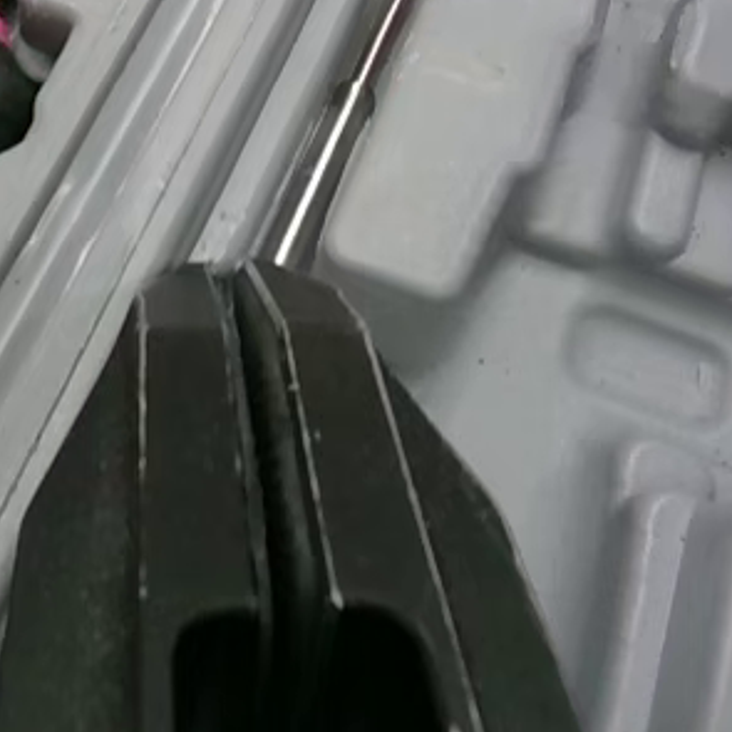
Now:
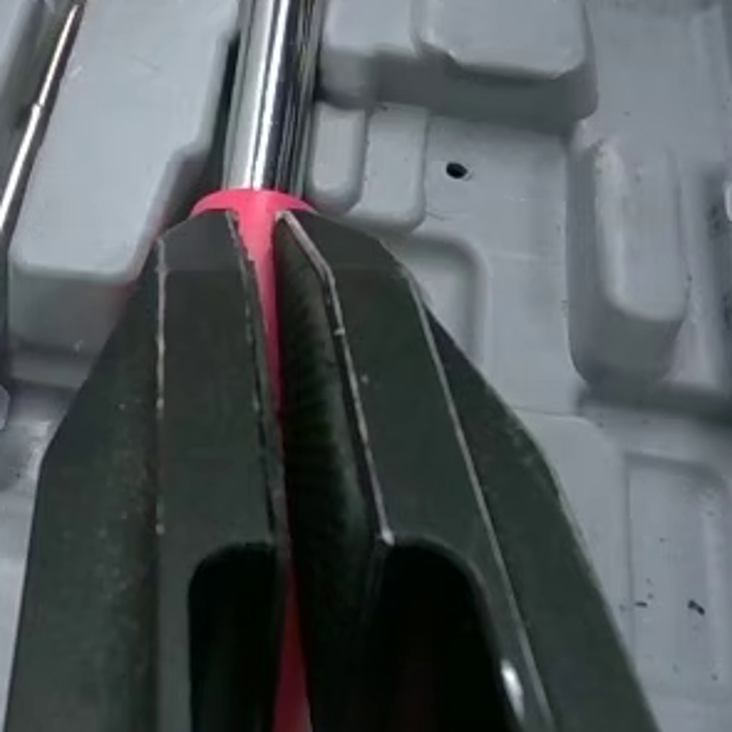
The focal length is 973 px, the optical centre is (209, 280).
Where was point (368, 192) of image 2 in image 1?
[694, 244]
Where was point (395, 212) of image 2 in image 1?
[721, 272]
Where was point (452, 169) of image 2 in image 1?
out of view
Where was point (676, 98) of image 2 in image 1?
out of view
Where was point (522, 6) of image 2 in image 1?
out of view
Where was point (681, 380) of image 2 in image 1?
out of view
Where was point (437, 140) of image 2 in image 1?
out of view
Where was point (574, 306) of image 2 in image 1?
out of view
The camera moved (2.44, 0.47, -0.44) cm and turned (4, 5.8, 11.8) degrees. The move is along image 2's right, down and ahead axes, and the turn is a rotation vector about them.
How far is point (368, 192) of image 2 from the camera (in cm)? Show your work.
In image 1: (694, 244)
Lens distortion: small
Without the rotation = (694, 244) rotated by (-4, -5.8, -11.8) degrees = (566, 228)
Disparity in x = 566 - 368 = 198 px
Pixels from centre = 566 - 209 = 357 px
Depth = (focal length × move right - pixels from centre × move ahead) / disparity = (973 × 2.44 - 357 × (-0.44)) / 198 = (2374.12 - (-157.08)) / 198 = 2531.2 / 198 = 12.8 cm
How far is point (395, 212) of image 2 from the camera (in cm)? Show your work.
In image 1: (721, 272)
Lens distortion: small
Without the rotation = (721, 272) rotated by (-4, -5.8, -11.8) degrees = (596, 248)
Disparity in x = 596 - 395 = 201 px
Pixels from centre = 596 - 209 = 387 px
Depth = (focal length × move right - pixels from centre × move ahead) / disparity = (973 × 2.44 - 387 × (-0.44)) / 201 = (2374.12 - (-170.28)) / 201 = 2544.4 / 201 = 12.7 cm
